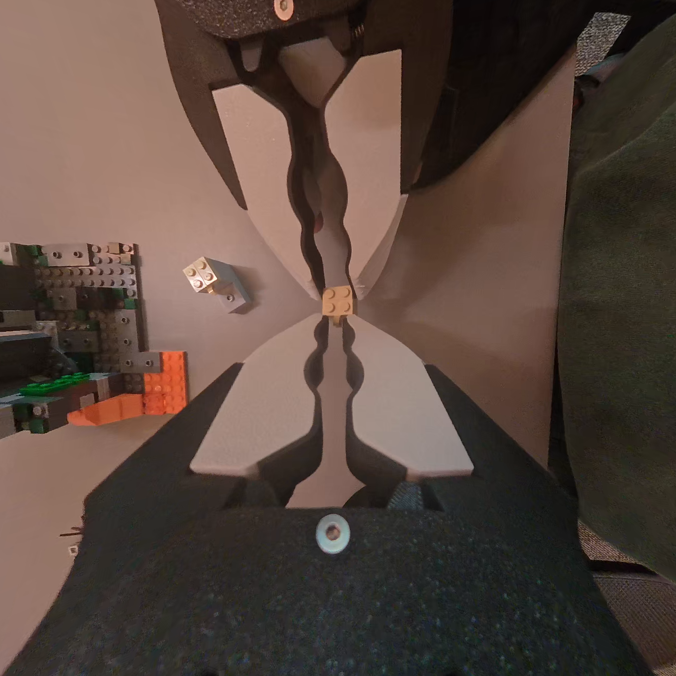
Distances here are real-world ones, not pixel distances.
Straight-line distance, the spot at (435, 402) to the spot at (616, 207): 17.4 centimetres.
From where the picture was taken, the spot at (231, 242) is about 20.6 centimetres away.
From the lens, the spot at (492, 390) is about 20.4 centimetres away.
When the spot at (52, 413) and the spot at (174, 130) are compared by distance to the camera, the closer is the spot at (52, 413).
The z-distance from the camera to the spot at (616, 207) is 15.7 centimetres.
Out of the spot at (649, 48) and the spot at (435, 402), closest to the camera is the spot at (435, 402).
